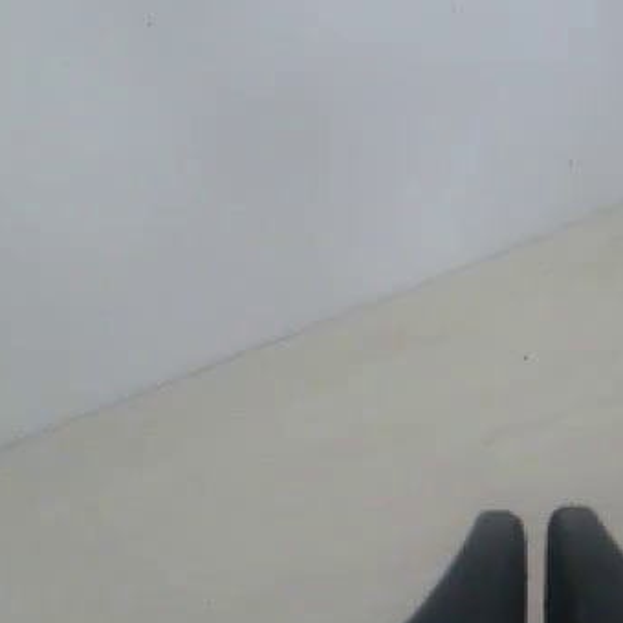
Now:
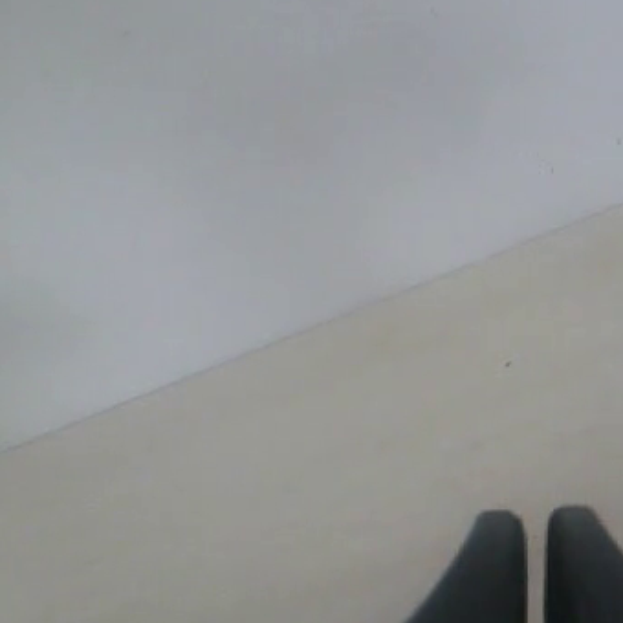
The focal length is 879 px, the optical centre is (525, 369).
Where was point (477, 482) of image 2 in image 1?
[491, 477]
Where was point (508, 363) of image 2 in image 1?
[524, 358]
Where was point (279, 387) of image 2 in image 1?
[296, 380]
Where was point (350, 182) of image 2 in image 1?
[368, 176]
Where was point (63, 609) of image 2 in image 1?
[80, 597]
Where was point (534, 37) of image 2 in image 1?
[553, 32]
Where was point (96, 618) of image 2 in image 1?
[113, 607]
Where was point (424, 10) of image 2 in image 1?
[443, 4]
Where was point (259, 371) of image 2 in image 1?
[276, 364]
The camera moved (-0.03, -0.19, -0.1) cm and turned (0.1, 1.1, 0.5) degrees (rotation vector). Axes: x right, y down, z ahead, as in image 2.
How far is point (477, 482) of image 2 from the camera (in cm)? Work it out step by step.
In image 1: (491, 477)
Lens distortion: small
Corrected for the turn = (491, 477) rotated by (-0.1, -1.1, -0.5) degrees = (475, 479)
Shift in y = 479 − 482 = -3 px, too small to triangulate
Estimated depth ≈ 44.1 cm
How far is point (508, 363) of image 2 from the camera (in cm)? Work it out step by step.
In image 1: (524, 358)
Lens distortion: small
Corrected for the turn = (524, 358) rotated by (-0.1, -1.1, -0.5) degrees = (507, 360)
Shift in y = 360 − 363 = -3 px, too small to triangulate
Estimated depth ≈ 52.4 cm
